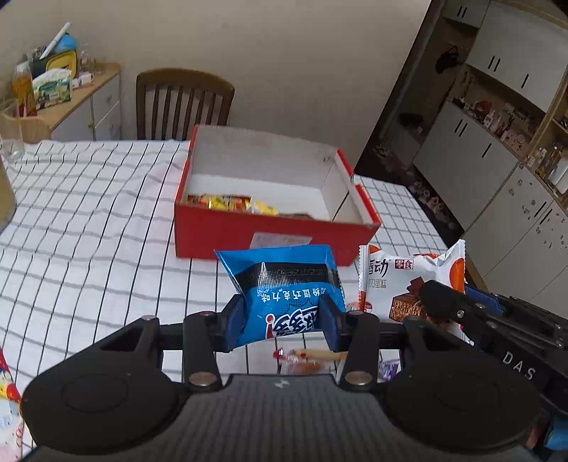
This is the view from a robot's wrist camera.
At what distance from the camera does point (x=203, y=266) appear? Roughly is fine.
36 centimeters
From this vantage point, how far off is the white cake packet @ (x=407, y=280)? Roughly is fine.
18 centimeters
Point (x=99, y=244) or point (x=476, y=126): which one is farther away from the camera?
point (x=476, y=126)
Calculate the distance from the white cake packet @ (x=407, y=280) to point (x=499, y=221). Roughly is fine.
206 centimeters
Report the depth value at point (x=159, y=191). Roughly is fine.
43 centimeters
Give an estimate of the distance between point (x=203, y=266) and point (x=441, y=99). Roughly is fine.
295 centimeters
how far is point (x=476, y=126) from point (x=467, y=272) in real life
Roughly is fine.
124 centimeters
